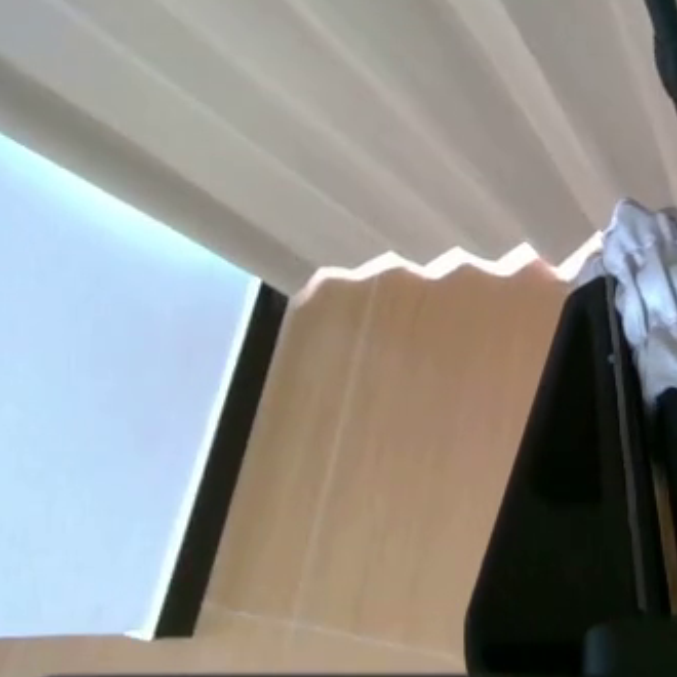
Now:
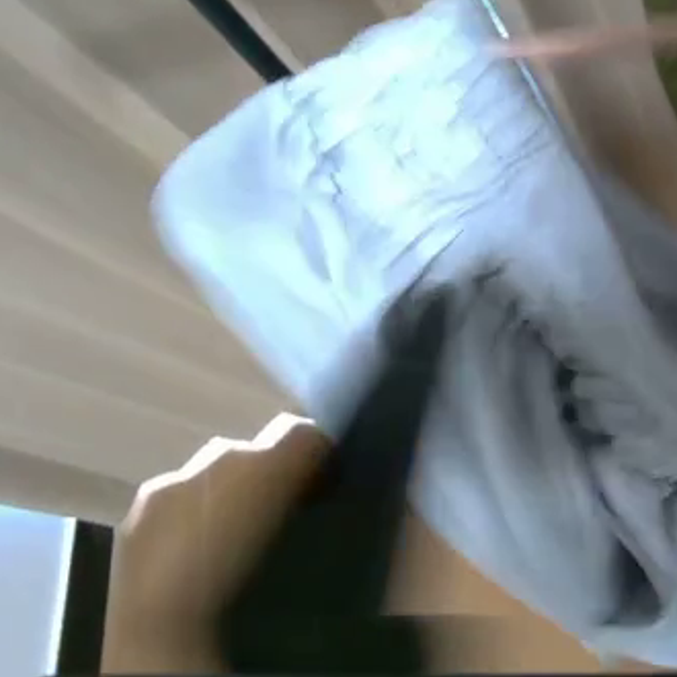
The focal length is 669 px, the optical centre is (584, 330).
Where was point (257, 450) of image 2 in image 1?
[424, 276]
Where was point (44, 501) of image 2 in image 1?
[237, 258]
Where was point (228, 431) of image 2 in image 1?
[404, 250]
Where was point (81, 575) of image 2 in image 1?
[253, 332]
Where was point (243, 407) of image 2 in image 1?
[421, 233]
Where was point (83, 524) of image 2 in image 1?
[265, 287]
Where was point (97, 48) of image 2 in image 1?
out of view
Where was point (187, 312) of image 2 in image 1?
[405, 132]
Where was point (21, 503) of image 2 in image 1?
[220, 255]
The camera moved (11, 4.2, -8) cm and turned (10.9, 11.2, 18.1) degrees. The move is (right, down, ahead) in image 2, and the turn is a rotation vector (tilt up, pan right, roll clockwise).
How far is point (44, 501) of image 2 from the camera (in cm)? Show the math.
Same point in image 1: (237, 258)
Lens distortion: too large to triangulate
Estimated depth: about 141.9 cm
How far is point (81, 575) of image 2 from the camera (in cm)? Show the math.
Same point in image 1: (253, 332)
Lens distortion: too large to triangulate
Estimated depth: about 147.7 cm
